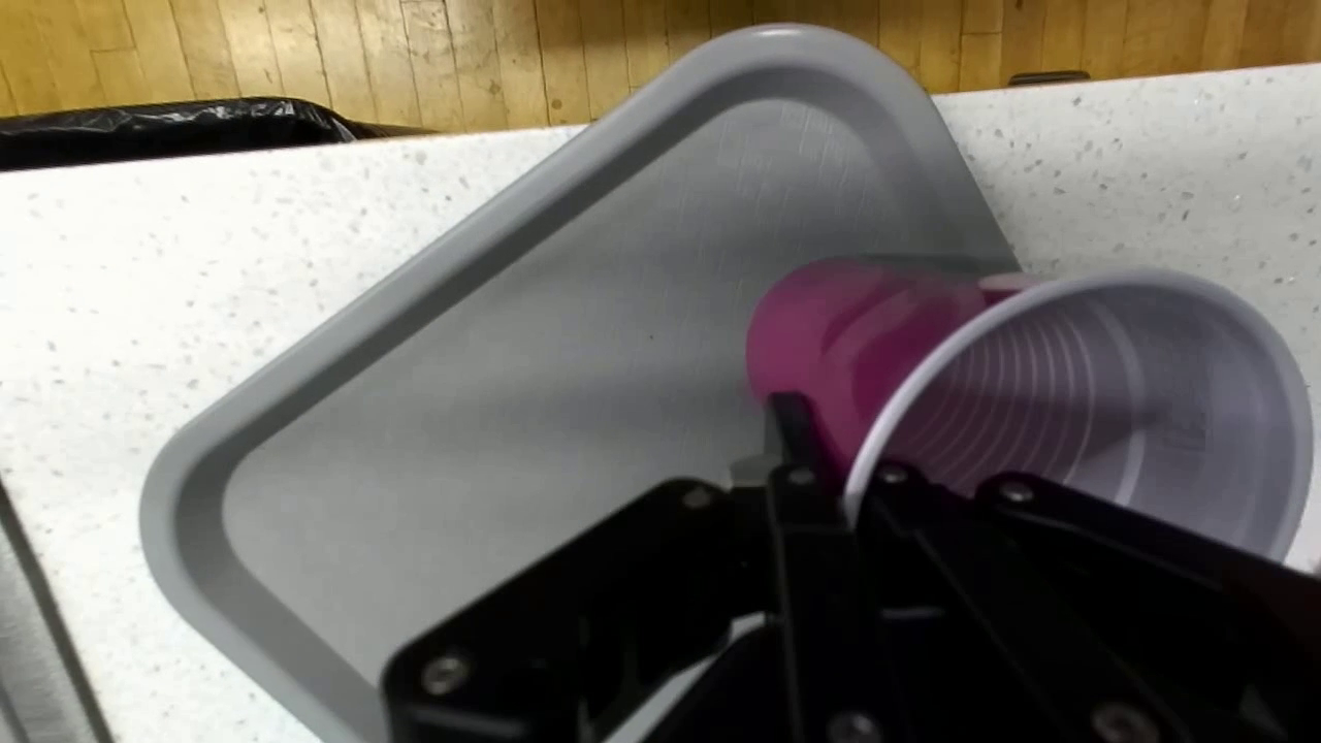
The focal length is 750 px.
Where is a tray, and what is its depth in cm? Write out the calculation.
Location: (520, 385)
Edge pixels: (208, 639), (930, 101)
Size in the image = sqrt((930 - 208)^2 + (639 - 101)^2) = 900 px
Real size: about 30.2 cm
Distance from the camera = focal length * real size / size in the image = 750 * 30.2 / 900 = 25.2 cm
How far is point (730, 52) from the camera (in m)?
0.216
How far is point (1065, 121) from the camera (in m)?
0.246
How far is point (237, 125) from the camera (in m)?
0.549
